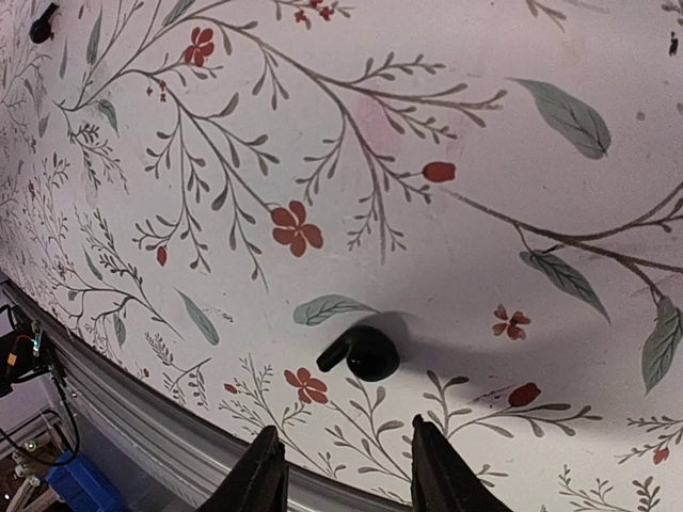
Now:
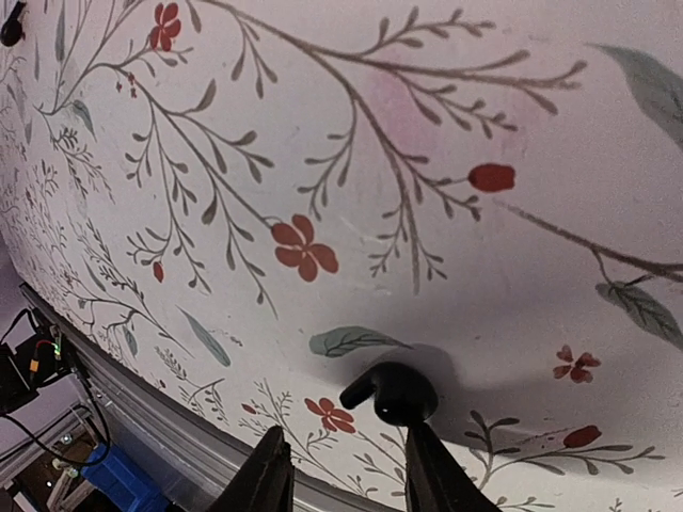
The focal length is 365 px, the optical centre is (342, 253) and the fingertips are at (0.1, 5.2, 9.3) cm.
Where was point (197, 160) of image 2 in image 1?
[215, 156]
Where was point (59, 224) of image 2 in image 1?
[62, 215]
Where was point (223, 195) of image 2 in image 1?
[234, 185]
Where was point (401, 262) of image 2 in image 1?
[372, 238]
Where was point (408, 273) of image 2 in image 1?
[376, 246]
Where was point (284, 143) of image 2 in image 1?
[289, 145]
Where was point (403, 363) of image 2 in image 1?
[371, 326]
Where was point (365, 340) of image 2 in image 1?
[340, 307]
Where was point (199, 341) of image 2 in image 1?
[191, 322]
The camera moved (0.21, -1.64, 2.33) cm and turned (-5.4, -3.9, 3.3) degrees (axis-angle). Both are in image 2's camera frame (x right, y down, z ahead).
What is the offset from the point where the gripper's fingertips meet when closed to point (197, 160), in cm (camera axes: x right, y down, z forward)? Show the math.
Same point in image 1: (215, 156)
Lens distortion: noticeable, but triangulation still works here
With the camera's turn undone = (215, 156) rotated by (5.4, 3.9, -3.3) degrees = (233, 128)
Shift in x = 233 - 197 = 36 px
Pixels from centre = 233 - 342 = -109 px
Depth = (focal length × move right - pixels from centre × move ahead) / shift = (365 × 0.21 - (-109) × 2.33) / 36 = (76.65 - (-253.97)) / 36 = 330.62 / 36 = 9.2 cm
Right of the camera ≈ -3.9 cm
Down from the camera ≈ -2.5 cm
From the fingertips = (right, down, depth) - fingertips = (-3.9, -2.5, 9.2) - (0.1, 5.2, 9.3) = (-4.0, -7.7, -0.1) cm
Would closing now pinch that exact spot? no
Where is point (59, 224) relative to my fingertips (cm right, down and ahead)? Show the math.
Same point in image 1: (62, 215)
Lens distortion: noticeable, but triangulation still works here
With the camera's turn undone = (62, 215) rotated by (5.4, 3.9, -3.3) degrees = (94, 197)
Shift in x = 94 - 59 = 35 px
Pixels from centre = 94 - 342 = -248 px
Depth = (focal length × move right - pixels from centre × move ahead) / shift = (365 × 0.21 - (-248) × 2.33) / 35 = (76.65 - (-577.84)) / 35 = 654.49 / 35 = 18.7 cm
Right of the camera ≈ -18.5 cm
Down from the camera ≈ -1.9 cm
From the fingertips = (right, down, depth) - fingertips = (-18.5, -1.9, 18.7) - (0.1, 5.2, 9.3) = (-18.6, -7.1, 9.4) cm
Would closing now pinch that exact spot? no
